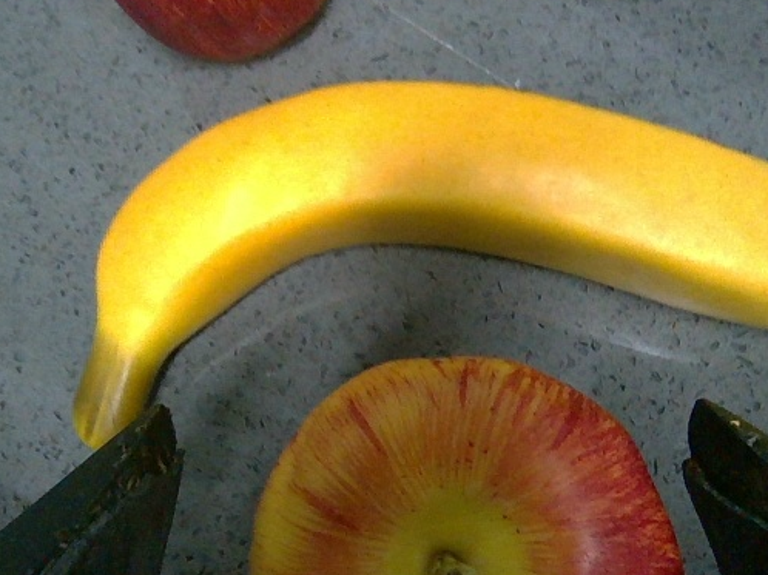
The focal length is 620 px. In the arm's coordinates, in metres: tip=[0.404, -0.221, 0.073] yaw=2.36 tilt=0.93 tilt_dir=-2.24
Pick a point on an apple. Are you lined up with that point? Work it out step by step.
Apple: at (458, 500)
Where the gripper would land if lowered straight down: (417, 411)
Gap right in the picture ≈ 0.006 m
Gap up in the picture ≈ -0.014 m
Picture right, in the arm's axes = (cos(yaw), sin(yaw)) = (cos(2.36), sin(2.36)) = (-0.710, 0.704)
Picture up, in the arm's axes = (-sin(yaw), cos(yaw)) = (-0.704, -0.710)
Move = gap right × picture right + gap up × picture up = 0.006 × (-0.710, 0.704) + (-0.014) × (-0.704, -0.710) = (0.006, 0.014) m
Goal = tip + move = (0.404, -0.221) + (0.006, 0.014) = (0.410, -0.207) m
Length of the move = √(0.006² + 0.014²) = 0.015 m
Lined up (within 0.02 m)? 0.015 < 0.02, so yes
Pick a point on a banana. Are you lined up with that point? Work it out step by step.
Banana: at (663, 215)
Where the gripper would land if lowered straight down: (417, 411)
Gap right in the picture ≈ 0.053 m
Gap up in the picture ≈ 0.047 m
Picture right, in the arm's axes = (cos(yaw), sin(yaw)) = (cos(2.36), sin(2.36)) = (-0.710, 0.704)
Picture up, in the arm's axes = (-sin(yaw), cos(yaw)) = (-0.704, -0.710)
Move = gap right × picture right + gap up × picture up = 0.053 × (-0.710, 0.704) + 0.047 × (-0.704, -0.710) = (-0.071, 0.004) m
Goal = tip + move = (0.404, -0.221) + (-0.071, 0.004) = (0.333, -0.217) m
Length of the move = √((-0.071)² + 0.004²) = 0.071 m
Lined up (within 0.02 m)? 0.071 ≥ 0.02, so no
